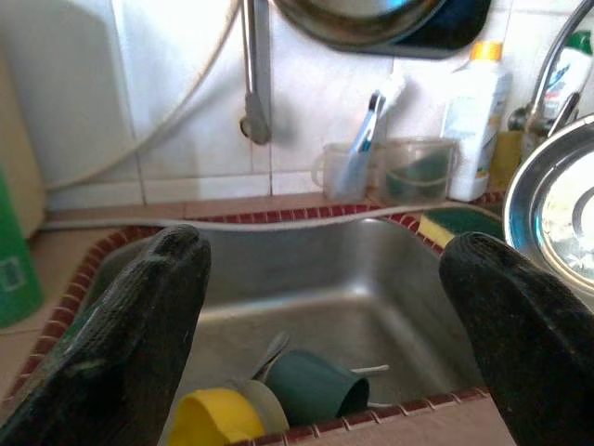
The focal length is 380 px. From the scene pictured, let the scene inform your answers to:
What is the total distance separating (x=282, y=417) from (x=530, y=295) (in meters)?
0.310

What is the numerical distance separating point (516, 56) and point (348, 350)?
0.536 m

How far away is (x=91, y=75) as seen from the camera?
0.465 metres

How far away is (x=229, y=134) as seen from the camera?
1.760 ft

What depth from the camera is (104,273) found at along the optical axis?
16.06 inches

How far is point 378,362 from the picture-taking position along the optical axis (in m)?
0.480

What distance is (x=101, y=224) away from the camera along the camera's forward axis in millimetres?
467

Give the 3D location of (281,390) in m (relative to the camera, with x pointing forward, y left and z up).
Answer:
(0.375, 0.019, -0.171)

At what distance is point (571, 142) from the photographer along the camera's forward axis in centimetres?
26.6

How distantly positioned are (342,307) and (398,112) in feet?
1.037

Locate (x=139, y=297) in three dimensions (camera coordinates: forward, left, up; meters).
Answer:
(0.067, 0.029, -0.014)

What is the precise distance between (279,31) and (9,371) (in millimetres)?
465

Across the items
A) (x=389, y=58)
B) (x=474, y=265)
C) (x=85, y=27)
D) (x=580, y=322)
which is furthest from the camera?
(x=389, y=58)

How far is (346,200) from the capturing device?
560 mm

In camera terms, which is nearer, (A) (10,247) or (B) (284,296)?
(A) (10,247)

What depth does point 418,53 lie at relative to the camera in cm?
54.8

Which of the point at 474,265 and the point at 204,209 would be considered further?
the point at 204,209
